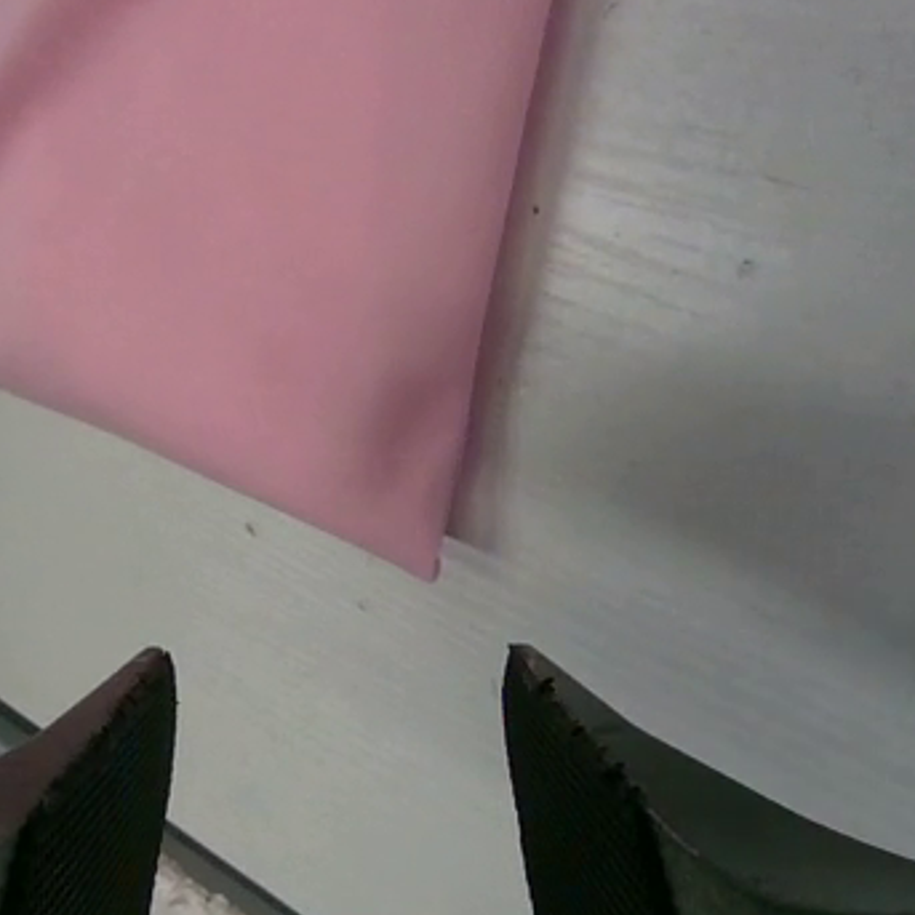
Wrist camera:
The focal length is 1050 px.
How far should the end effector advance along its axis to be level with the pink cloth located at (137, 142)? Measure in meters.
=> 0.09
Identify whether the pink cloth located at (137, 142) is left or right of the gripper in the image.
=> left
